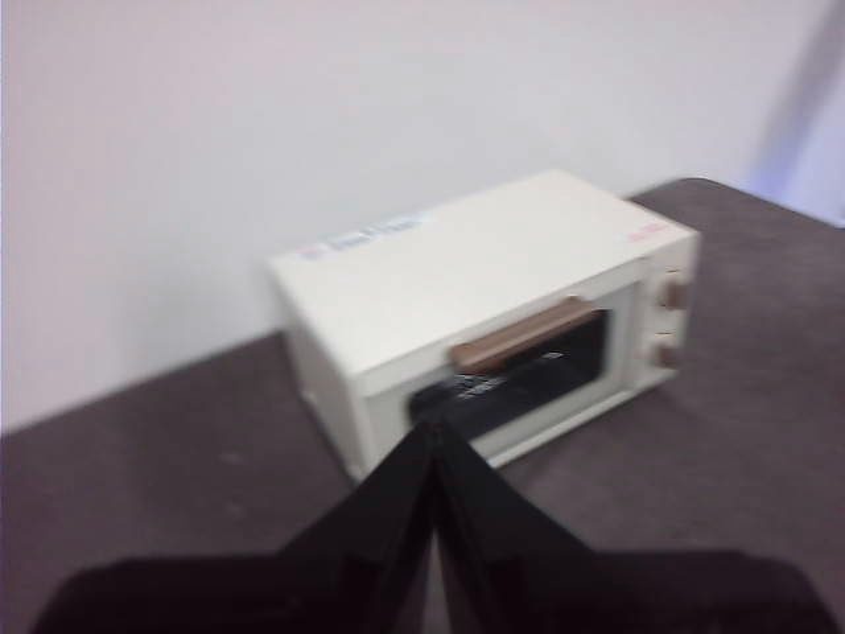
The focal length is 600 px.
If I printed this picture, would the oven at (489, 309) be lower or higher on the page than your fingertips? higher
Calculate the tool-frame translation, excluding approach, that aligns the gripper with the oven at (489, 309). right: 0.046 metres, then down: 0.095 metres
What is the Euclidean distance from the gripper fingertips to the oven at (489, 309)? 0.375 metres
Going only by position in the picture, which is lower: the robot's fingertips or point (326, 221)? the robot's fingertips
